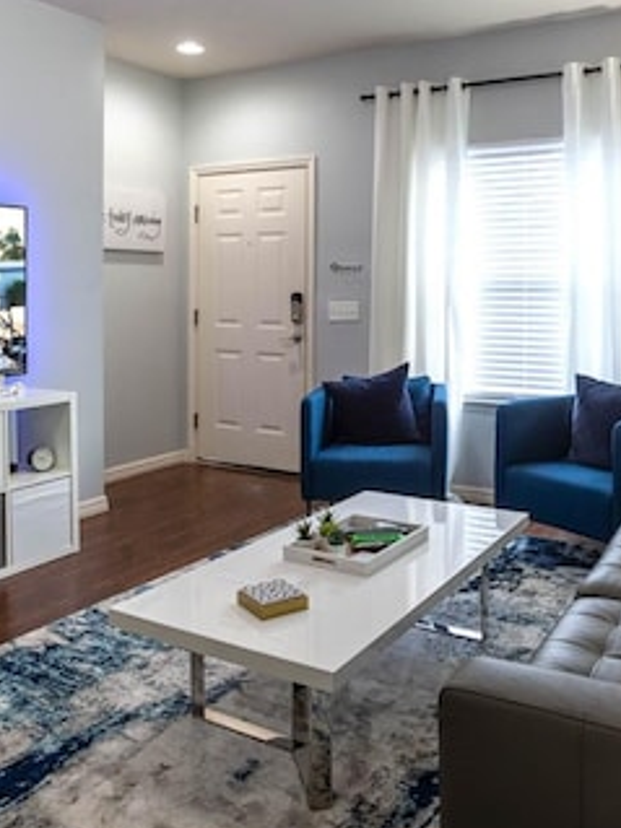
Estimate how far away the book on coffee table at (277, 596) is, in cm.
208.4
